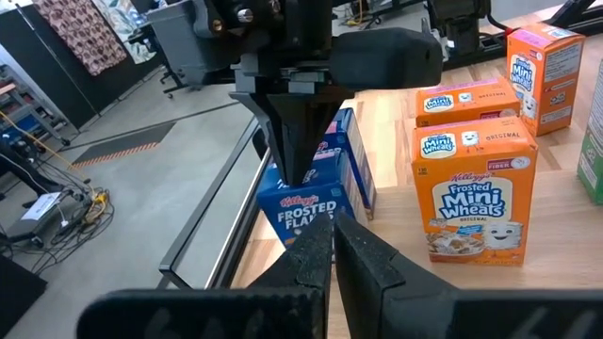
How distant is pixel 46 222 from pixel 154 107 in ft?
7.078

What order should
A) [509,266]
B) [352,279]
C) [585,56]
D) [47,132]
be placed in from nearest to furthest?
[352,279]
[509,266]
[585,56]
[47,132]

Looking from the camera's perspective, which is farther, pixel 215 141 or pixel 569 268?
pixel 215 141

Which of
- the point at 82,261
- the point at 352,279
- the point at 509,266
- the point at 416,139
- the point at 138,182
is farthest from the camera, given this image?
the point at 138,182

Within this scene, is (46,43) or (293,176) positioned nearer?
(293,176)

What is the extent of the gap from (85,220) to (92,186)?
0.591 m

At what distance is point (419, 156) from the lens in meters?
0.209

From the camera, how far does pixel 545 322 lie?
0.118ft

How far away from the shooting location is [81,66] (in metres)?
4.612

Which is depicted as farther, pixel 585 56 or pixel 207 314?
pixel 585 56

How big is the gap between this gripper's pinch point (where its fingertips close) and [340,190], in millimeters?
129

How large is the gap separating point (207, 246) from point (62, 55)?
447.9 centimetres

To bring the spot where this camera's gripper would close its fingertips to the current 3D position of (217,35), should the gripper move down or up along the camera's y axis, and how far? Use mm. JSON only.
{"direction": "up", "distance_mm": 82}

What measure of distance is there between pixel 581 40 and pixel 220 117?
10.238 feet

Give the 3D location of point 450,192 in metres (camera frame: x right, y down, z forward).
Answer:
(0.105, 0.014, 0.218)

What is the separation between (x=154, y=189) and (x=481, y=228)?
8.728 ft

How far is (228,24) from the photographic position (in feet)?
0.468

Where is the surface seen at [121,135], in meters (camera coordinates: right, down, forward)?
(-2.331, -0.474, 3.856)

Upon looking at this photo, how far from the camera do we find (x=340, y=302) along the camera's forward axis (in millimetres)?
279

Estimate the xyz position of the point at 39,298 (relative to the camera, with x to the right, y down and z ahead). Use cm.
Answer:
(-171.1, 81.1, 195.0)

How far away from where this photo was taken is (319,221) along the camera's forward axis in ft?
0.315

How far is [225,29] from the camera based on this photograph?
14.2 centimetres

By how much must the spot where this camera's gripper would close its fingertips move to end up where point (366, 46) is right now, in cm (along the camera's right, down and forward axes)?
(1.9, -7.8, 3.2)

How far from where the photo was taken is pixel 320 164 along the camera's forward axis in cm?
25.1

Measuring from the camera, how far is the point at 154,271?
5.839ft

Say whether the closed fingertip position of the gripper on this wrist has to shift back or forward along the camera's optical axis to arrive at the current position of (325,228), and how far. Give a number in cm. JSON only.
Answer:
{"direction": "back", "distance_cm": 2.0}

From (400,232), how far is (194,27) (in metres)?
0.262
